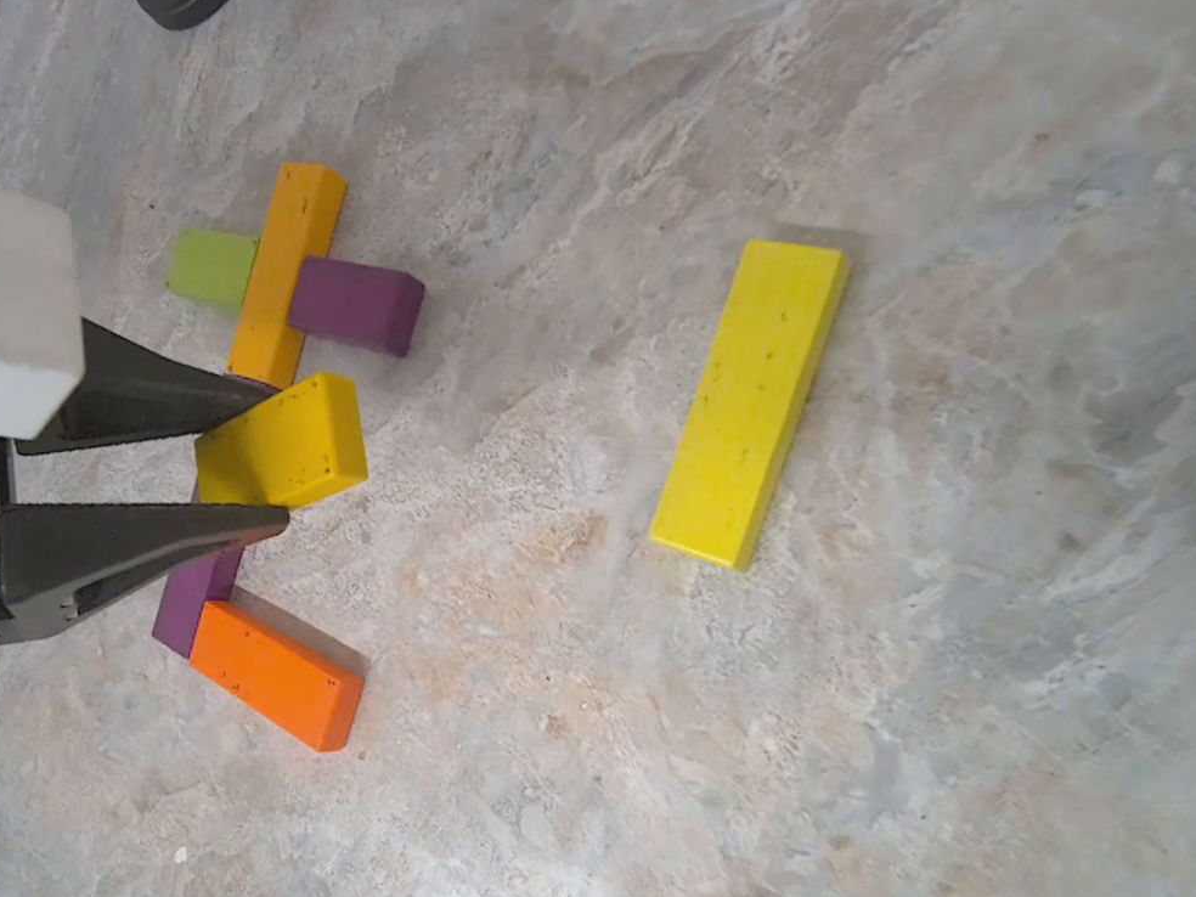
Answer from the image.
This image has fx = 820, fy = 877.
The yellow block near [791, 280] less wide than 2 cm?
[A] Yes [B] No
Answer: [B] No
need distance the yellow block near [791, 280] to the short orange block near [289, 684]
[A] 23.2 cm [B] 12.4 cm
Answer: [A] 23.2 cm
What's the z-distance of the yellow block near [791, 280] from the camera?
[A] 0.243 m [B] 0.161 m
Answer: [A] 0.243 m
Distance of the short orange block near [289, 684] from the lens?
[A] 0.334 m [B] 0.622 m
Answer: [A] 0.334 m
